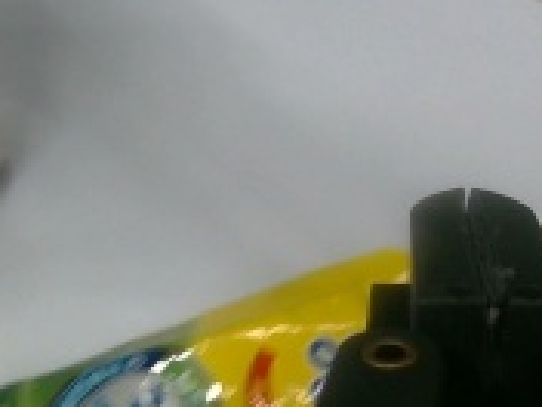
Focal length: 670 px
How far does the camera sit from the surface at x=143, y=137? Measure in cm. Tell me briefly.
=> Estimated at 25 cm.
the depth at the surface at x=81, y=399? Measure in cm. Answer in a sentence.
=> Its depth is about 17 cm.
Is the separation between the surface at x=186, y=211 and the camera under 40 cm? (yes/no)
=> Yes.
camera to the surface at x=250, y=319 distance pls
Measure in cm. Tell me briefly.
=> Somewhere near 18 cm.
Given the surface at x=481, y=365 and the surface at x=155, y=223, return the one farther from the camera. Answer in a sentence.
=> The surface at x=155, y=223 sits farther back.
Depth estimate for the surface at x=207, y=134, please. Measure in cm. Tell me briefly.
=> Somewhere near 24 cm.
